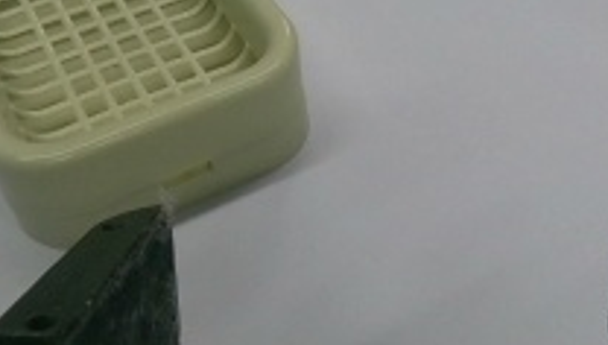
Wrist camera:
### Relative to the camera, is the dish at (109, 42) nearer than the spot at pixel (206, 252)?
no

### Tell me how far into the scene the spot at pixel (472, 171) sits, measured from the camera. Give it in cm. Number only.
18.1

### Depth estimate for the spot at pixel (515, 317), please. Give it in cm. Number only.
15.1

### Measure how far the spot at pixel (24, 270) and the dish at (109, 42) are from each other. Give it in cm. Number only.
7.2

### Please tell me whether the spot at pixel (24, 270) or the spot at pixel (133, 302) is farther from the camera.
spot at pixel (24, 270)

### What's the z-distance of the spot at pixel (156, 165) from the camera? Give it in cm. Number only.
15.9

